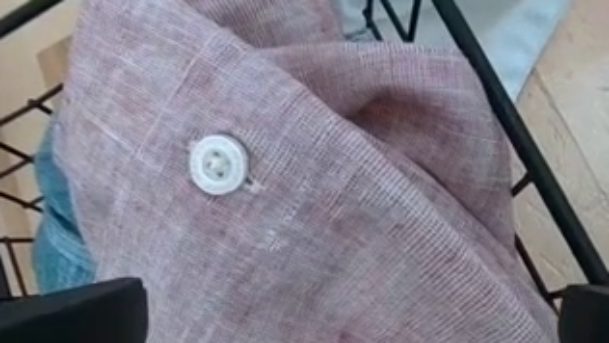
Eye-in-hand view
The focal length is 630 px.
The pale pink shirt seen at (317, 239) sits 0.14m from the camera.
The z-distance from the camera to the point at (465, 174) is 0.16m.
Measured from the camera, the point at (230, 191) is 0.14m away.
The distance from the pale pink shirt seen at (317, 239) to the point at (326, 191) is 0.01m.
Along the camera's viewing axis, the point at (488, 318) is 0.12m out.
